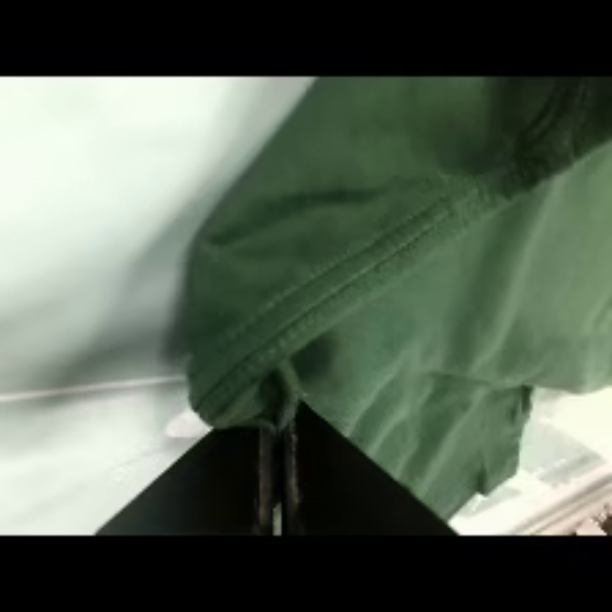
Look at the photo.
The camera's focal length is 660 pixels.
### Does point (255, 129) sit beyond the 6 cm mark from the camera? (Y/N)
Y

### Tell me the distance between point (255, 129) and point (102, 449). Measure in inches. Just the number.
3.4

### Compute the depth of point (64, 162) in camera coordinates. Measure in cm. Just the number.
11.5

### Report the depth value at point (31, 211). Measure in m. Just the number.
0.116

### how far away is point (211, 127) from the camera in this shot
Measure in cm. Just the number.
12.8

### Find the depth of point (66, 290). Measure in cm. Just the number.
13.0

